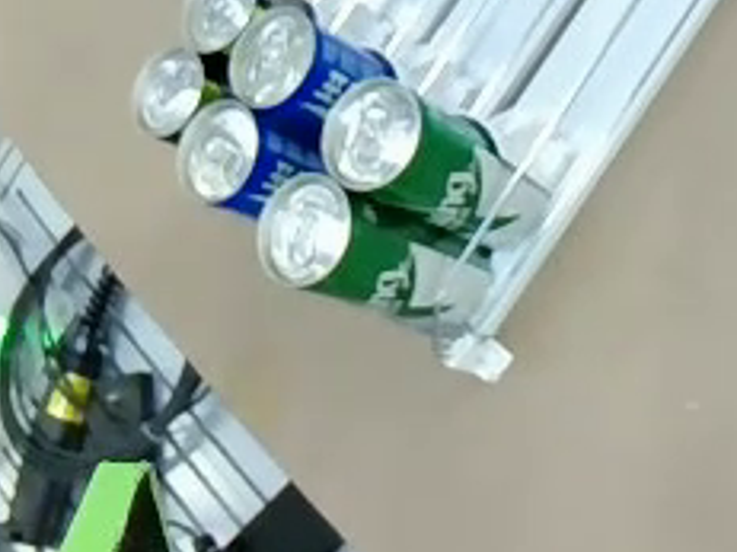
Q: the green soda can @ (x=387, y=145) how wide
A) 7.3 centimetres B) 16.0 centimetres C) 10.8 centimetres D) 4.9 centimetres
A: D
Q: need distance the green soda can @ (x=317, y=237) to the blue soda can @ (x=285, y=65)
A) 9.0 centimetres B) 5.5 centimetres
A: A
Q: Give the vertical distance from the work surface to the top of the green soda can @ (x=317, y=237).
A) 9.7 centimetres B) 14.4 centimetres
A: B
